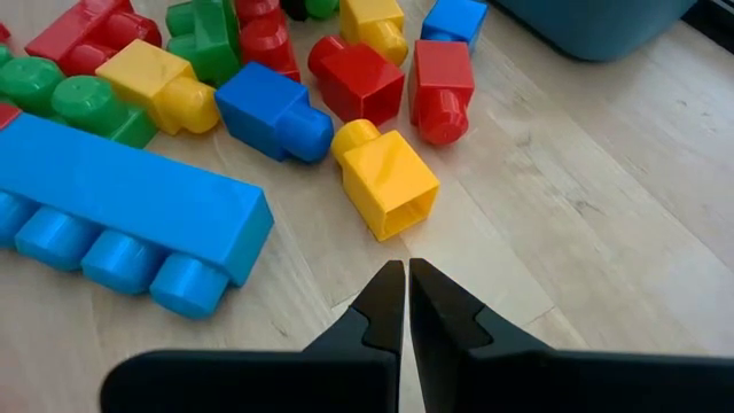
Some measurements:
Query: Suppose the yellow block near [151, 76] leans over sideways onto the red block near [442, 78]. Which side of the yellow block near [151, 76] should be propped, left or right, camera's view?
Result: right
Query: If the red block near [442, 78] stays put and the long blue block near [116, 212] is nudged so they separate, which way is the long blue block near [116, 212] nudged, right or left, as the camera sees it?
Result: left
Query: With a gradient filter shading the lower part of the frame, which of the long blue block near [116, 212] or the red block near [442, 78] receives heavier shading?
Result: the long blue block
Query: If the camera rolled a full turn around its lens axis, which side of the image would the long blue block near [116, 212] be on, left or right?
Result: left
